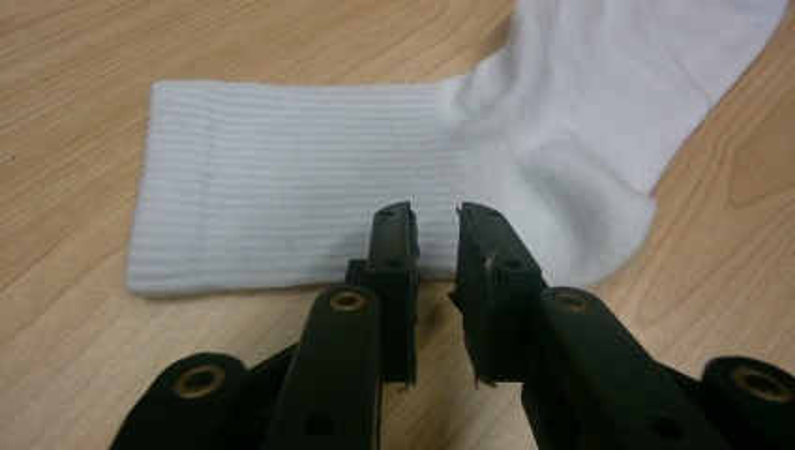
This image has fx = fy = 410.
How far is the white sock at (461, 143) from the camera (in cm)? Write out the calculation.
Real size ≈ 18.1 cm
Endpoints: (147, 151), (683, 139)
Size in pixels = √((683 - 147)² + (151 - 139)²) = 536 px
Distance = focal length × real size / size in pixels = 410 × 18.1 / 536 = 13.8 cm
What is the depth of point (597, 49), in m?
0.15
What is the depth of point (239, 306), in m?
0.12
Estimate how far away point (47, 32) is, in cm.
14.9
